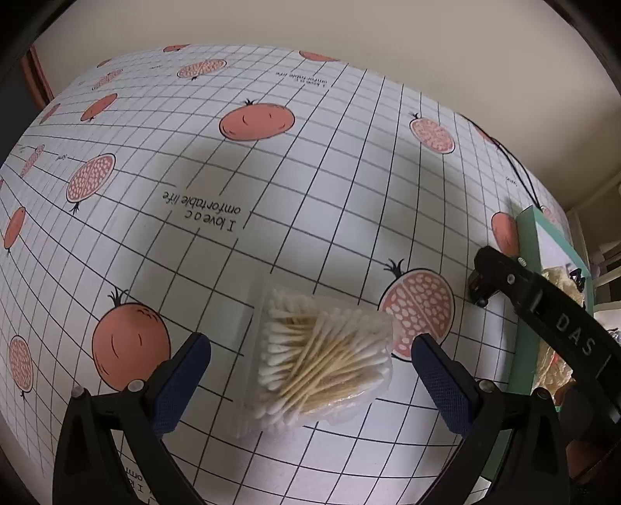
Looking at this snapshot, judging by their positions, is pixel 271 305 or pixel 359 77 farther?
pixel 359 77

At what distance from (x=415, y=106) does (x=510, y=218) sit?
0.188 m

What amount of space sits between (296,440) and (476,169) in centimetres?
32.5

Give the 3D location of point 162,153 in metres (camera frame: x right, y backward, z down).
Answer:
(-0.132, -0.166, -0.102)

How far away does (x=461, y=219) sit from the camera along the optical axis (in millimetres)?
187

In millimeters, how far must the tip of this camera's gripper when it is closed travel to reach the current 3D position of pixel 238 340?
42

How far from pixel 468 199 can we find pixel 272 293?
21.3cm

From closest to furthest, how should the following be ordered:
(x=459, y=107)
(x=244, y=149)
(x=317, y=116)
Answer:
(x=244, y=149), (x=317, y=116), (x=459, y=107)

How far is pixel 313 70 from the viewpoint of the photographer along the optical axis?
23.7 cm

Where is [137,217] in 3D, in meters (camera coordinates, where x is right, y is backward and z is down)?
(-0.132, -0.145, -0.038)

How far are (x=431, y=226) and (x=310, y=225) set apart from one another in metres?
0.101

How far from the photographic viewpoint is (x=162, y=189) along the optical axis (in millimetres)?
155

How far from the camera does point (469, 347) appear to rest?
150mm

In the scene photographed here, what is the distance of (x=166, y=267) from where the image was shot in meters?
0.138

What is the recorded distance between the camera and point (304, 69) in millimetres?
236

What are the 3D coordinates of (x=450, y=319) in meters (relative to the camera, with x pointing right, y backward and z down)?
(0.106, -0.155, 0.039)

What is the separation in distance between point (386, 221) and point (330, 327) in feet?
0.324

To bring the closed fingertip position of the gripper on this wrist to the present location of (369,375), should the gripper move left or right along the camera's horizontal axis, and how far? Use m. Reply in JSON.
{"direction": "right", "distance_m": 0.030}

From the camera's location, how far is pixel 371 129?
0.206m

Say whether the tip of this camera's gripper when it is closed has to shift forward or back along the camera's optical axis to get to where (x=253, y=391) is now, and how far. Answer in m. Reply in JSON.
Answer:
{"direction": "back", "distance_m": 0.023}

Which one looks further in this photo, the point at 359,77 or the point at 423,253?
the point at 359,77

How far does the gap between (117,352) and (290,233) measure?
0.484ft

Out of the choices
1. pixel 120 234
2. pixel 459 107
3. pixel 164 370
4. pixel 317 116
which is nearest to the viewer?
pixel 164 370

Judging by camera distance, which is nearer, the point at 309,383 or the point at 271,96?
the point at 309,383

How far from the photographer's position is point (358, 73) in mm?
250

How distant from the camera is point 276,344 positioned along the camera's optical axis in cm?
11.3

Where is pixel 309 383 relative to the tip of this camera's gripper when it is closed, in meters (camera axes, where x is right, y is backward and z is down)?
(0.000, 0.025, 0.020)
